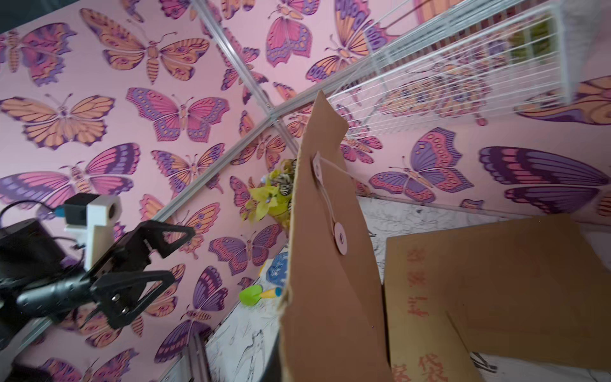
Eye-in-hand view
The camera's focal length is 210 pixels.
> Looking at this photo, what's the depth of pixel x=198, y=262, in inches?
about 30.7 inches
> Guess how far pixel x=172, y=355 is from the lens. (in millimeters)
about 756 millimeters
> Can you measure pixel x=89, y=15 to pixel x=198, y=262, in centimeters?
about 75.6 centimeters
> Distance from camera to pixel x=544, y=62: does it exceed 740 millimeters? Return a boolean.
false
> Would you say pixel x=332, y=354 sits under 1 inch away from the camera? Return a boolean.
false
